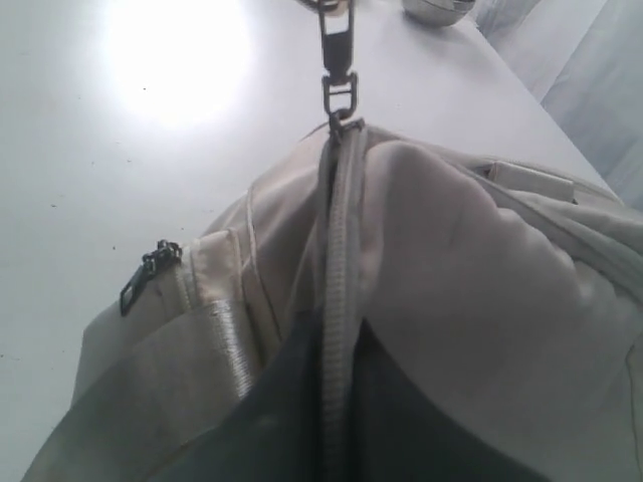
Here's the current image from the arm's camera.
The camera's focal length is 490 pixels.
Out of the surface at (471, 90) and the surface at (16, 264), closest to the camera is the surface at (16, 264).
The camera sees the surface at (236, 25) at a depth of 69 cm.
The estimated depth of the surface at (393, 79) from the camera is 72 cm.
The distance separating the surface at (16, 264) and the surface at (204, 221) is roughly 14 cm.
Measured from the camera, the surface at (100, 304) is 34 cm away.
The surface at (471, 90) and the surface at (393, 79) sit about 14 cm from each other.
